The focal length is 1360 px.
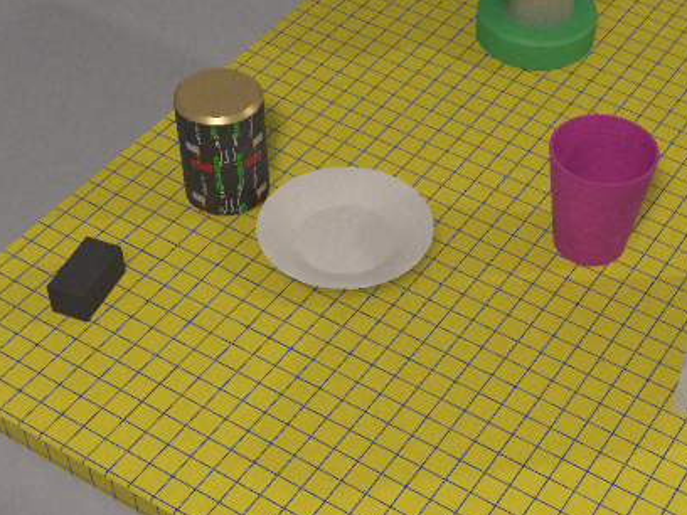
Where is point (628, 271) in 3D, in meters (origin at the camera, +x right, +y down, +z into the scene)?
(0.242, 0.012, 1.142)

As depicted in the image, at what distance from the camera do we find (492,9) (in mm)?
1353

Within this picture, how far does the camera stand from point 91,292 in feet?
3.61

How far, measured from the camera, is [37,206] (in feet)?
7.14

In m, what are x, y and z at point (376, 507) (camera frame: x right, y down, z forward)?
(0.024, 0.180, 0.977)

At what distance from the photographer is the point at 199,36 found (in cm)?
249.1

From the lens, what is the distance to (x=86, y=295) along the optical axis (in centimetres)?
109.4

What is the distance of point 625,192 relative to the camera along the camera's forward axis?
1.07 m

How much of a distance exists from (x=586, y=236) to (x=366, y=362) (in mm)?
213

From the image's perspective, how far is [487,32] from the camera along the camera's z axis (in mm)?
1339

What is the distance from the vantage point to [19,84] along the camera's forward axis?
2.39m

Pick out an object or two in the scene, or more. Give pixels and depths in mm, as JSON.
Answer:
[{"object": "can", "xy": [223, 142], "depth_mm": 1131}, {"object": "cup", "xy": [595, 207], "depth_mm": 1087}, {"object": "plate", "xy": [344, 228], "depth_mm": 1178}]
